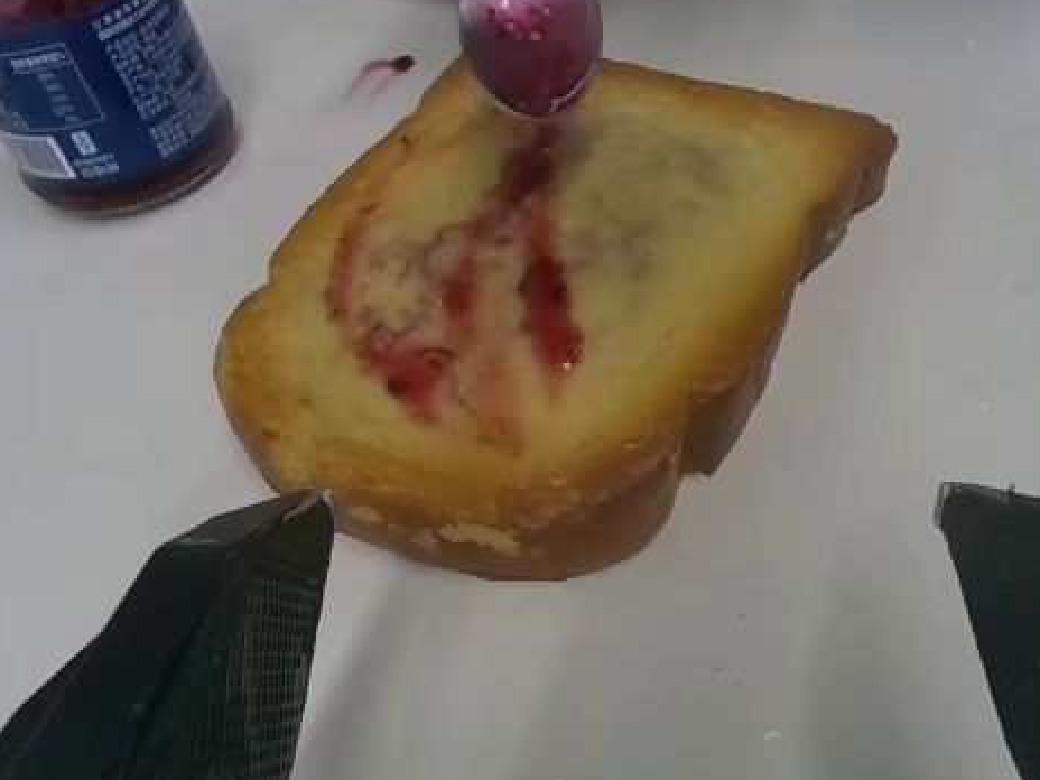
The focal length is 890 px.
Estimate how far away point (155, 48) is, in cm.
21.4
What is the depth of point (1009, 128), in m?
0.22
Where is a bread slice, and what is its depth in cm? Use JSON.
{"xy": [545, 314], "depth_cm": 17.0}
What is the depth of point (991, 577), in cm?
9.0
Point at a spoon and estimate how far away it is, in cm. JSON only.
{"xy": [527, 21], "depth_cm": 16.7}
